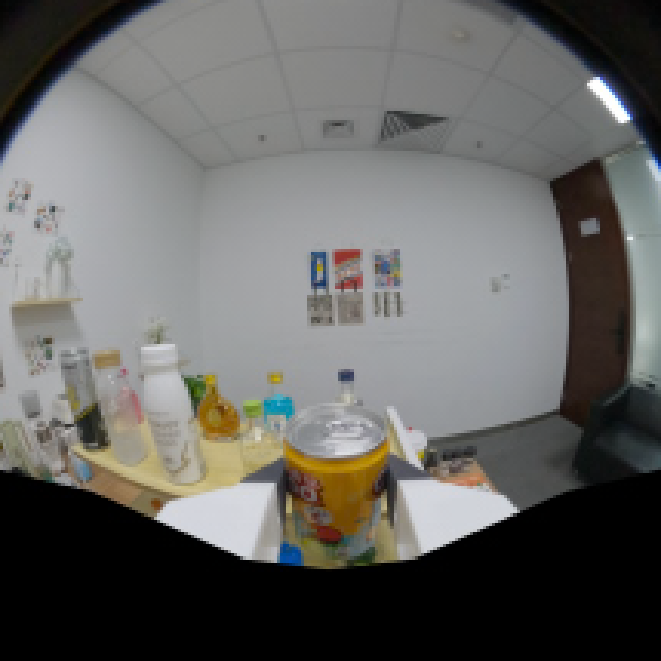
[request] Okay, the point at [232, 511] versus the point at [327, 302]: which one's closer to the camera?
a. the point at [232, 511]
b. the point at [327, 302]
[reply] a
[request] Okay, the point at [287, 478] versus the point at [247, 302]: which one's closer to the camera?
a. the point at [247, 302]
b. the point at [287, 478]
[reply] b
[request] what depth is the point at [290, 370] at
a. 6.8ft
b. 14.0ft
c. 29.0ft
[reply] a
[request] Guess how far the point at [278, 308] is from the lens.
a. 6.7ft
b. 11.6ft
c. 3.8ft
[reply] a
